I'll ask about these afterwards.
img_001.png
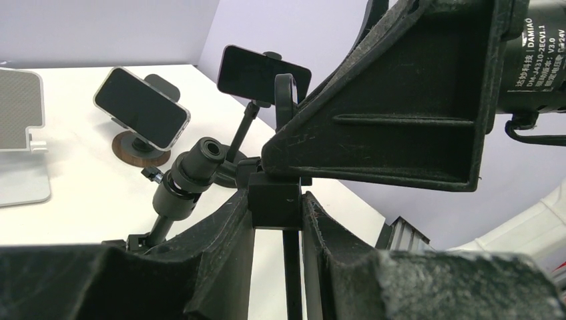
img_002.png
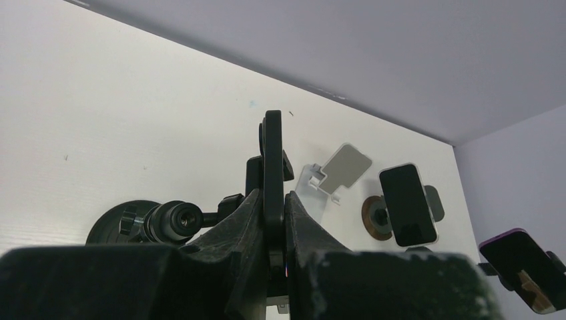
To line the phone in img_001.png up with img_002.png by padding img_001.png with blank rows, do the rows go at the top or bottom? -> top
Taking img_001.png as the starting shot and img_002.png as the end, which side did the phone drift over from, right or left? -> left
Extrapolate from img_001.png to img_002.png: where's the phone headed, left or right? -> right
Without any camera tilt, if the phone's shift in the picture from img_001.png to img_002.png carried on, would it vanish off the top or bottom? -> bottom
